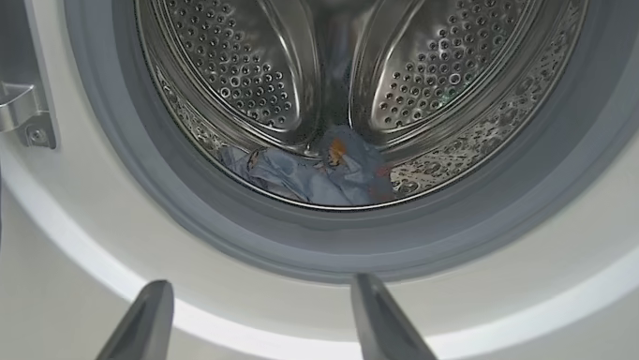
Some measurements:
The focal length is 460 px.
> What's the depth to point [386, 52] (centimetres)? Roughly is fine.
63 centimetres
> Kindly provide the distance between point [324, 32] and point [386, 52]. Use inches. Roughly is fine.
3 inches
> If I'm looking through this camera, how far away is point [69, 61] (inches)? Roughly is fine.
11 inches
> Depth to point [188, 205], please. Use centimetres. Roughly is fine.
33 centimetres
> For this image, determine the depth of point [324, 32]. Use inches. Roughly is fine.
24 inches
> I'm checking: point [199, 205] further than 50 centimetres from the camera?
No
